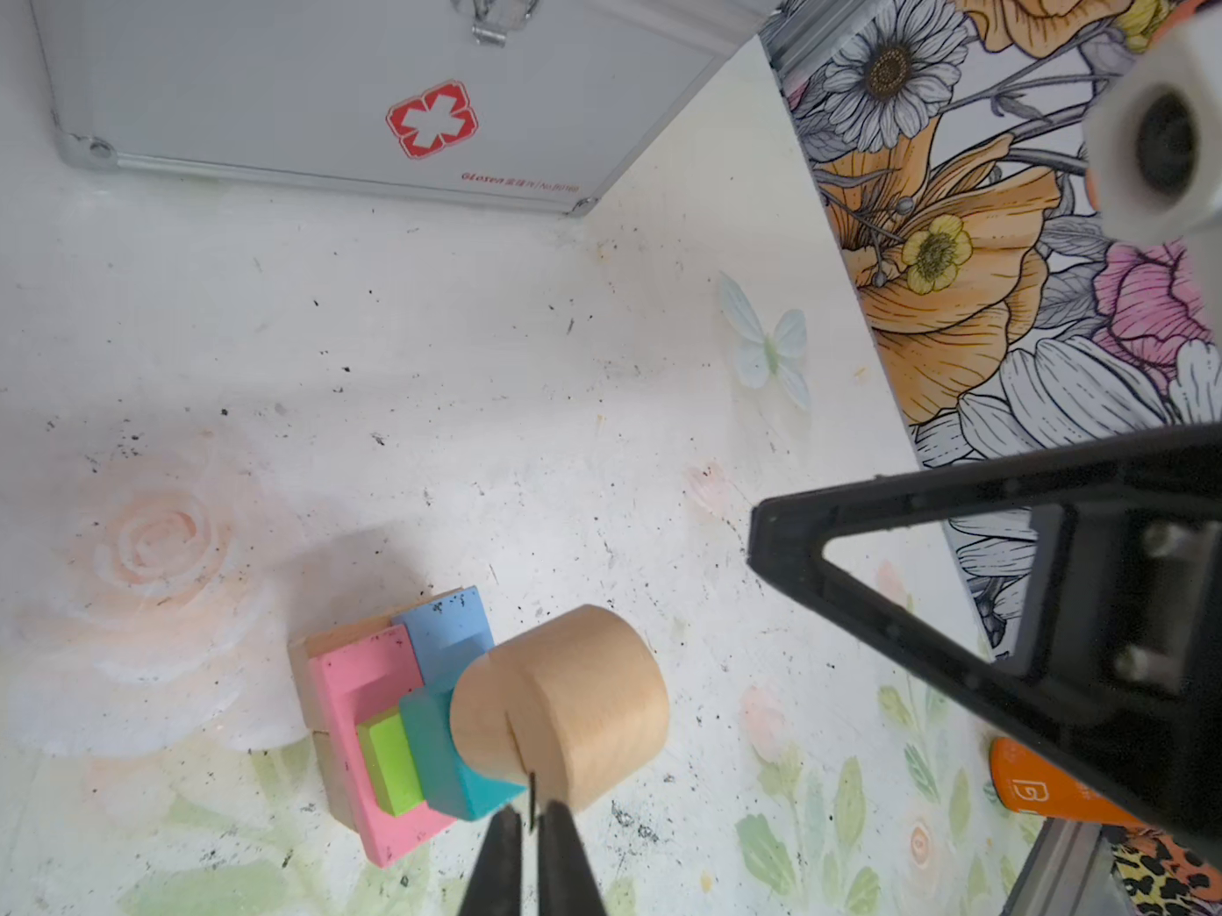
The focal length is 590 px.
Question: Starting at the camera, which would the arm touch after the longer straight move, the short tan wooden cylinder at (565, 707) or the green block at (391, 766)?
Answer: The green block

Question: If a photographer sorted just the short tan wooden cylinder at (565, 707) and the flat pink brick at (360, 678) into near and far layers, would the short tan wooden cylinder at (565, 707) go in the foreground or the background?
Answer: The foreground

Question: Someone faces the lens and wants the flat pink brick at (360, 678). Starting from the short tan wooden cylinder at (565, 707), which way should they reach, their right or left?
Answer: Right

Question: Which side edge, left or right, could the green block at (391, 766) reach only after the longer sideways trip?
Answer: Right

